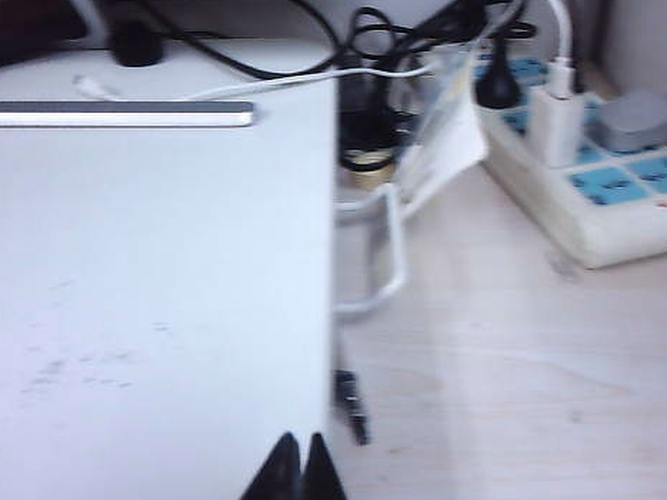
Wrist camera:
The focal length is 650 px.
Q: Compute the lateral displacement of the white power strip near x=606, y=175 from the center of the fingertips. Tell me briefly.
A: Close to 14.7 centimeters to the right.
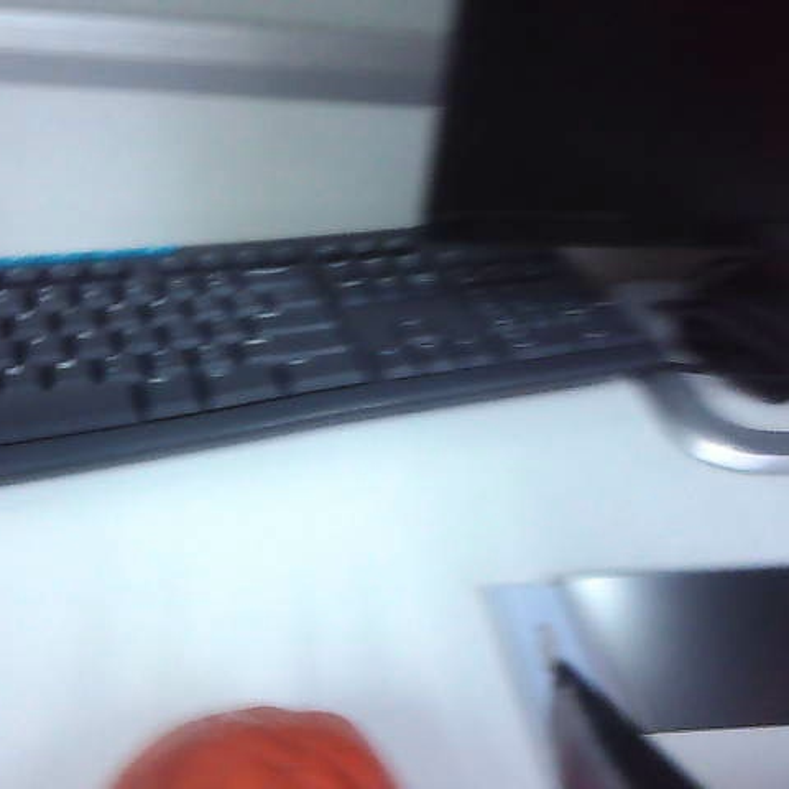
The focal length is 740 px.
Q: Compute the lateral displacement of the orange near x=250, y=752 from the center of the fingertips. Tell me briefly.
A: Close to 0.7 centimeters to the left.
